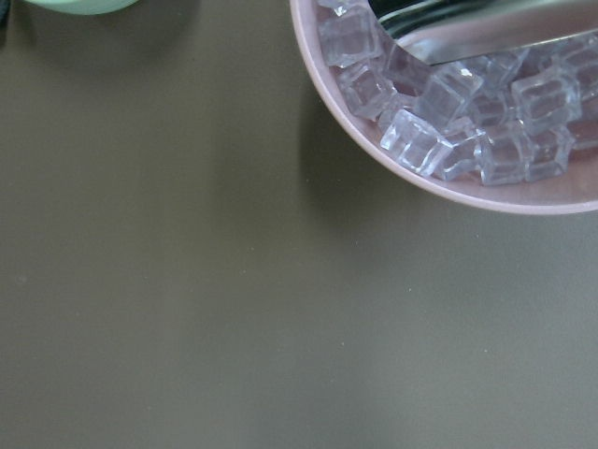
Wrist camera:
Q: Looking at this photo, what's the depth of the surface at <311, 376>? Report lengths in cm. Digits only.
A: 28.0
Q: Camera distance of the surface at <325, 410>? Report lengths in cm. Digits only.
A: 27.9
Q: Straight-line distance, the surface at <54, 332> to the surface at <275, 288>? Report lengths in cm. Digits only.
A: 16.0
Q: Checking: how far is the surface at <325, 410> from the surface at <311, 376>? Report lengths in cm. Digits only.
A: 2.3
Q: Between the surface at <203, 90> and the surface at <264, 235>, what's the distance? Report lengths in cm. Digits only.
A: 10.4
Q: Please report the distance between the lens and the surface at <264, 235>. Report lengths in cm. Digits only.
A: 28.2
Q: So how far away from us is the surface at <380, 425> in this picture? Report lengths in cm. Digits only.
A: 27.4
